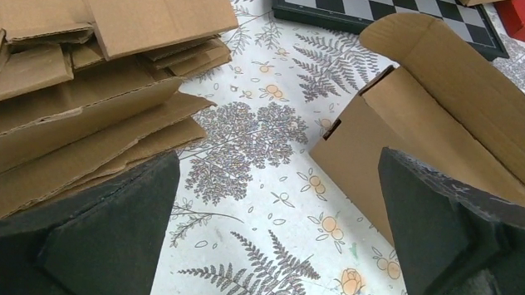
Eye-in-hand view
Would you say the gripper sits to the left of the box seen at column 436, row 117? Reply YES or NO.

YES

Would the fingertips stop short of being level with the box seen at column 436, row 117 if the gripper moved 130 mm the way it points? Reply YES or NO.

NO

